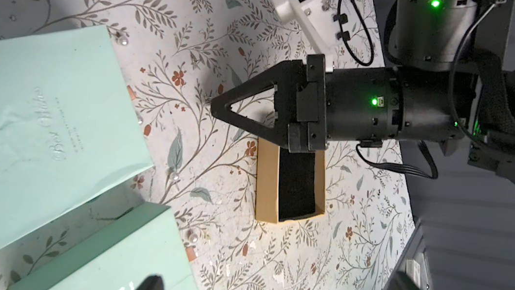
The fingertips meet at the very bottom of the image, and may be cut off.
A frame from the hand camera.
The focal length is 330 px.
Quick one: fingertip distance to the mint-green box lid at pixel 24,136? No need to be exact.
Around 15 cm.
